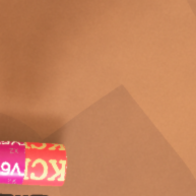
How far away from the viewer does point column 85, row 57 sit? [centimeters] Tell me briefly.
Approximately 21.5 cm.

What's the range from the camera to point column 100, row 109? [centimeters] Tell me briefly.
It's roughly 22.4 cm from the lens.

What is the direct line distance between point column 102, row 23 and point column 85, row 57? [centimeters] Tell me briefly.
Estimated: 1.6 cm.

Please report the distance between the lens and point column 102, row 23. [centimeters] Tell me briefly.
Its depth is about 21.3 cm.

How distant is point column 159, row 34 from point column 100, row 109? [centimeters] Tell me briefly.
Approximately 4.1 cm.

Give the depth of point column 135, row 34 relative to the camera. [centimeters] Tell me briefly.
Roughly 21.8 cm.

